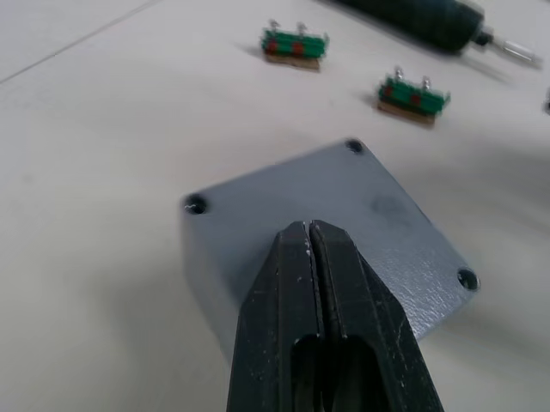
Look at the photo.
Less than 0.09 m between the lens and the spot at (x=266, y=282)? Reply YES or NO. YES
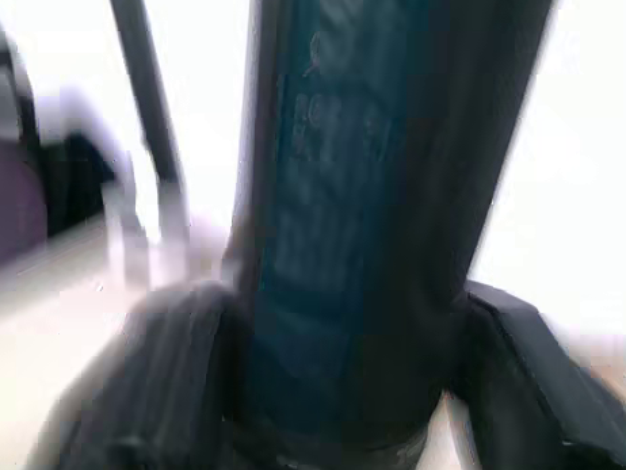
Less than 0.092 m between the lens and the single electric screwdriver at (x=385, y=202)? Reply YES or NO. YES
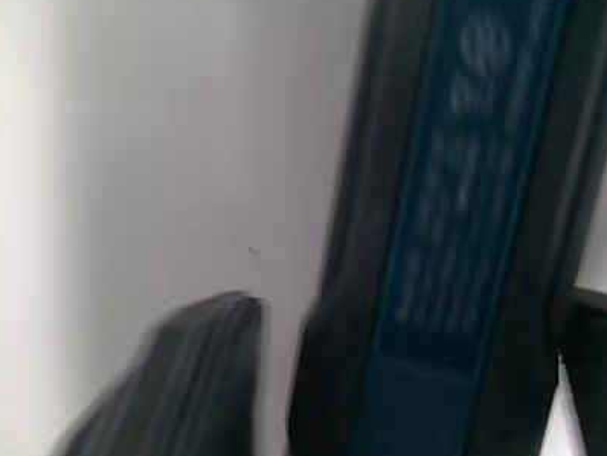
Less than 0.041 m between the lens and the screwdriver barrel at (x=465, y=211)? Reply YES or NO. NO
